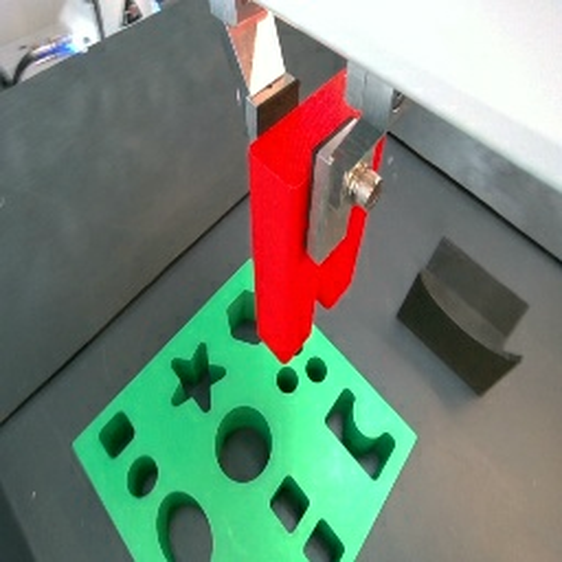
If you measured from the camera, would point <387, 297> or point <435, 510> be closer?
Between point <387, 297> and point <435, 510>, the one that comes first in depth is point <435, 510>.
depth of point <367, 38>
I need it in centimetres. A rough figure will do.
Point <367, 38> has a depth from the camera of 8 centimetres.
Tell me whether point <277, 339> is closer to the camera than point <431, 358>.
Yes.
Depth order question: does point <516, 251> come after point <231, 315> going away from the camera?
Yes.
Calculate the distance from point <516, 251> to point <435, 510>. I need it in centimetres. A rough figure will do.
The actual distance between point <516, 251> and point <435, 510> is close to 33 centimetres.
